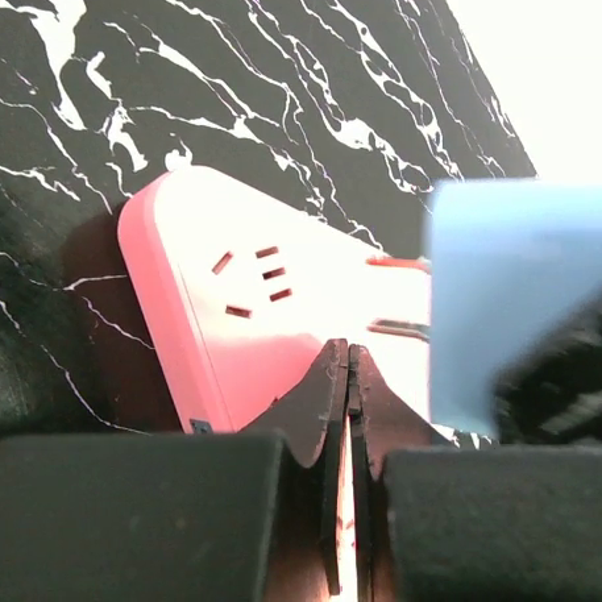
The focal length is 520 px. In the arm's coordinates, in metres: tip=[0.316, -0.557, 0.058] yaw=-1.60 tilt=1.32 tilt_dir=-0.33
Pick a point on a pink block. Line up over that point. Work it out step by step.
Pink block: pixel (245, 282)
Where the gripper would land: (252, 372)
Gap right in the image ≈ -0.030 m
Gap up in the image ≈ 0.016 m
Image right, in the arm's axes = (cos(yaw), sin(yaw)) = (cos(-1.60), sin(-1.60)) = (-0.029, -1.000)
Image up, in the arm's axes = (-sin(yaw), cos(yaw)) = (1.000, -0.029)
Move = gap right × image right + gap up × image up = -0.030 × (-0.029, -1.000) + 0.016 × (1.000, -0.029) = (0.017, 0.030) m
New position = tip + move = (0.316, -0.557) + (0.017, 0.030) = (0.333, -0.527) m
Distance to move = √(0.017² + 0.030²) = 0.034 m
Lined up already (within 0.02 m)? 0.034 ≥ 0.02, so no
